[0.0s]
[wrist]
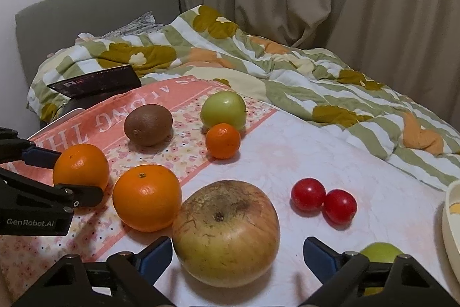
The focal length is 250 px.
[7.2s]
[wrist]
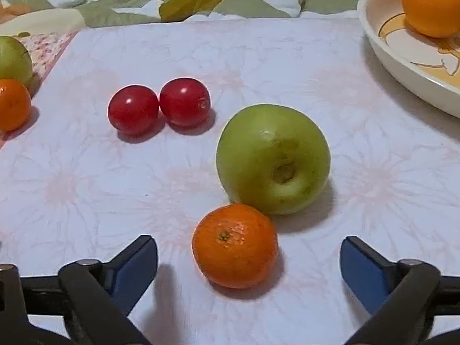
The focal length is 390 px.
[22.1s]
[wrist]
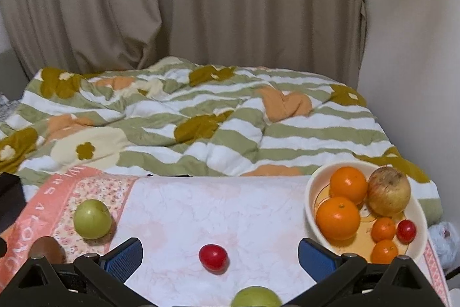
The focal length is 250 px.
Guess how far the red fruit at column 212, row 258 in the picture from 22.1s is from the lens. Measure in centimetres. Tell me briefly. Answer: Maybe 26.1 cm.
